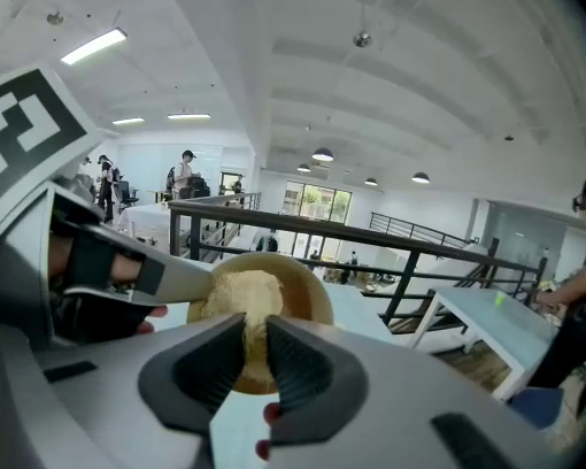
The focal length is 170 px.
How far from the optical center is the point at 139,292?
7.0 cm

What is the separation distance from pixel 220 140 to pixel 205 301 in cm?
516.0

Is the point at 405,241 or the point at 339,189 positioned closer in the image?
the point at 405,241

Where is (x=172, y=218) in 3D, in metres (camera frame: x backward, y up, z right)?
(-0.857, 0.091, -0.692)

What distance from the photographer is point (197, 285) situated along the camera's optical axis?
4.35 inches

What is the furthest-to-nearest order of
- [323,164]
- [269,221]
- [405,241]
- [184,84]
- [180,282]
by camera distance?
[323,164]
[184,84]
[405,241]
[269,221]
[180,282]

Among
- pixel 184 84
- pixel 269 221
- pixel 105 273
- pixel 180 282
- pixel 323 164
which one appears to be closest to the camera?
pixel 105 273

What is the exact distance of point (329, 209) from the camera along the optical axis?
256.47 inches

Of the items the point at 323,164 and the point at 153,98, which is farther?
the point at 323,164

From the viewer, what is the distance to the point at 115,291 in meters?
0.062

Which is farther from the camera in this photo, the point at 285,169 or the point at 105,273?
the point at 285,169

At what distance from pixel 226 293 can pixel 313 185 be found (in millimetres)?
6502

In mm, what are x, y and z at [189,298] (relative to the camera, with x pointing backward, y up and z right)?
(-103, -45, -71)

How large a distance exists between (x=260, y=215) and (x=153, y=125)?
18.275ft

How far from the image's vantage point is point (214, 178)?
14.411 ft

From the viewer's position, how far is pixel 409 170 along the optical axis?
5588mm

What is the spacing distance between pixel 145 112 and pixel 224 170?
314.1cm

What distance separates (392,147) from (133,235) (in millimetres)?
6934

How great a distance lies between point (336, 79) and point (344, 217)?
459.3 centimetres

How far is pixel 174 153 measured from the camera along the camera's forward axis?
3862 millimetres

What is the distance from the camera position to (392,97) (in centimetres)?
294.6

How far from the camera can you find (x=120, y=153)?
343.7 centimetres

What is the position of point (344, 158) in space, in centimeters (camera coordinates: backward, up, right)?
(-628.9, 284.9, 198.9)
